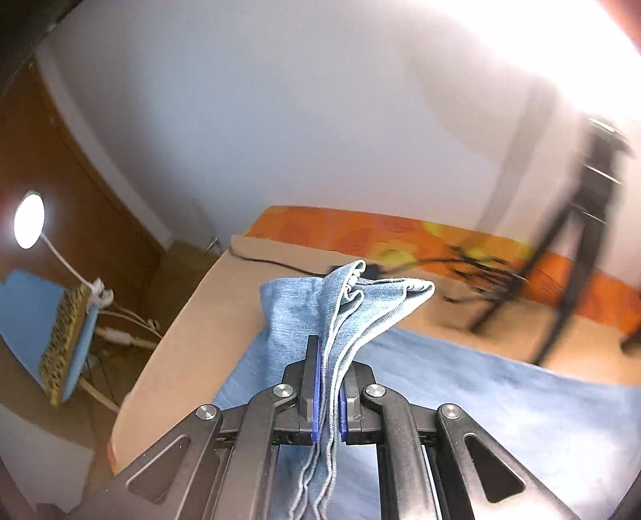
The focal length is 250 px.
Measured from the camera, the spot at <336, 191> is 37.1 cm away.
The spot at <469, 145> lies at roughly 19.7 cm from the camera.
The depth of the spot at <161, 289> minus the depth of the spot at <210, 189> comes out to 47.3 cm.
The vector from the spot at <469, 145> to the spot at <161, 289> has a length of 130.8 cm.
